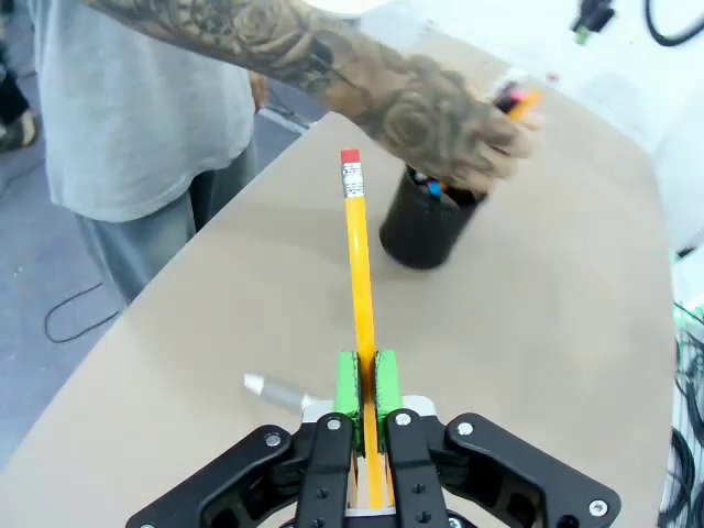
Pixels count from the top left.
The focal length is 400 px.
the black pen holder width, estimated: 72 mm.
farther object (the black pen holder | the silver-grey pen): The black pen holder.
